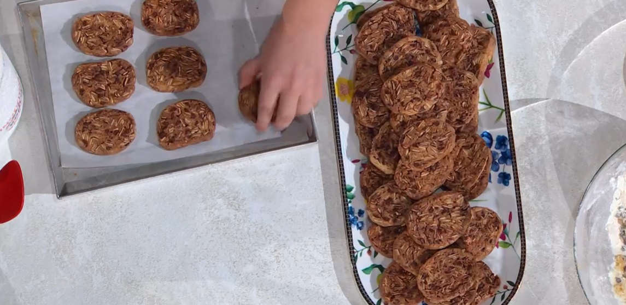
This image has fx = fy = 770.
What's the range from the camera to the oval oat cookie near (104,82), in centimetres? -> 97.3 cm from the camera.
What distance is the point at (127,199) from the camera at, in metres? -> Looks like 1.003 m.
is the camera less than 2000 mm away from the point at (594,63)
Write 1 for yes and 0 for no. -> 1
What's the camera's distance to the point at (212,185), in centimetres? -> The point at (212,185) sits about 101.9 cm away.
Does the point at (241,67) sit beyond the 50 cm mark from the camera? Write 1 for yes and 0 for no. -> 1
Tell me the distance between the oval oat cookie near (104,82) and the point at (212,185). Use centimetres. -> Estimated: 19.3 cm.
